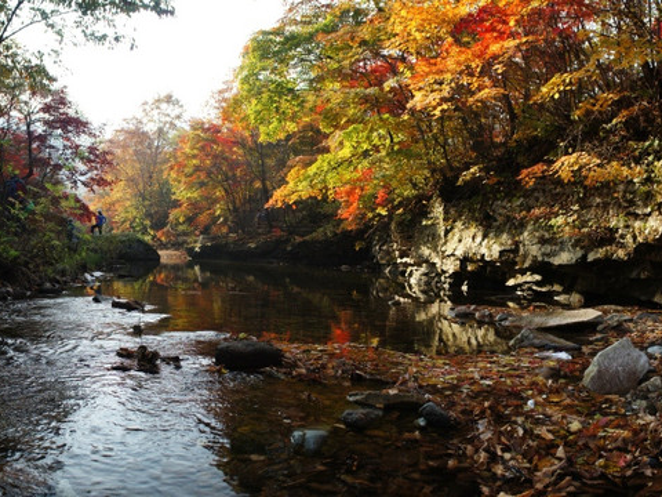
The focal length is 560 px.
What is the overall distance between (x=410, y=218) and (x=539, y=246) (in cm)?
679

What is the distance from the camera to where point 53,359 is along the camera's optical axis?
7061mm

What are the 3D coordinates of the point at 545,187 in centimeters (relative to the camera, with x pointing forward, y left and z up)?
(1277, -494, 141)

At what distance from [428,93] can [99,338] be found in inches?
326

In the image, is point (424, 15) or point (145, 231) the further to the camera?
point (145, 231)

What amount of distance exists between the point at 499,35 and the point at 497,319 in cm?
565

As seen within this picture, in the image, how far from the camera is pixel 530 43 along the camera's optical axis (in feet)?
37.2

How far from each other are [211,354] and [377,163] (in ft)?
34.7

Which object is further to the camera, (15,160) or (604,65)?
(15,160)

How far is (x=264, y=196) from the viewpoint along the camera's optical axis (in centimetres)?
3142

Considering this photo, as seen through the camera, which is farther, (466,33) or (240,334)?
(466,33)

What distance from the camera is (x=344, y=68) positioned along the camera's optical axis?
1656cm

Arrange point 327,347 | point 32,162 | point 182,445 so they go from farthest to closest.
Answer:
point 32,162, point 327,347, point 182,445

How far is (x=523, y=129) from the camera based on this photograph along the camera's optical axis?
13491 millimetres

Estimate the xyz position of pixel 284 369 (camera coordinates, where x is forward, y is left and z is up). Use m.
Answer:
(6.57, 0.53, -1.40)

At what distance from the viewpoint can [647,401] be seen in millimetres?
4970

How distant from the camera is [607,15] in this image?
33.3ft

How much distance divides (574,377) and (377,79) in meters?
12.2

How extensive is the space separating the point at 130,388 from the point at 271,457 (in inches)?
92.4

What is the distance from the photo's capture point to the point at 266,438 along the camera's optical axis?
177 inches

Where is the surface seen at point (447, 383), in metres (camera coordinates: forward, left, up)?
(5.98, -1.25, -1.44)

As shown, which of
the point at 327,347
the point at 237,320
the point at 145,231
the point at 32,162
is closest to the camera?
the point at 327,347

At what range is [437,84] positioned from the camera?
12.5m
